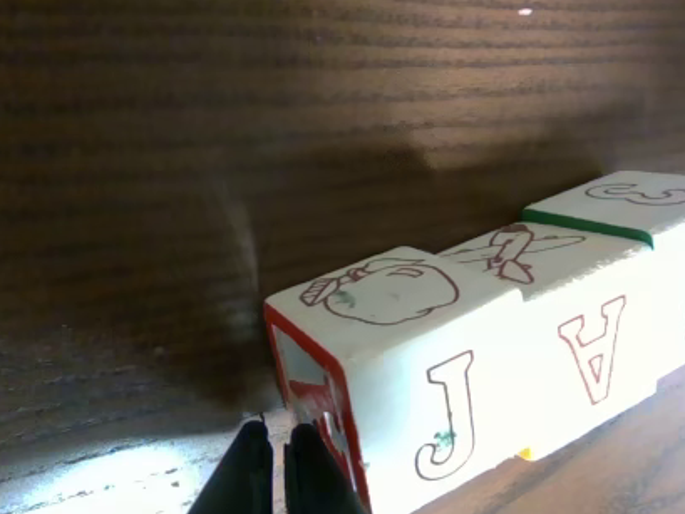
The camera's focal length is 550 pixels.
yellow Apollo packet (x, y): Not in view
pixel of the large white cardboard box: Can't see any large white cardboard box
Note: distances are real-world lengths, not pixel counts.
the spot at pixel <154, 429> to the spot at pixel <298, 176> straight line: 2.0 inches
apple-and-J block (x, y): <411, 377>
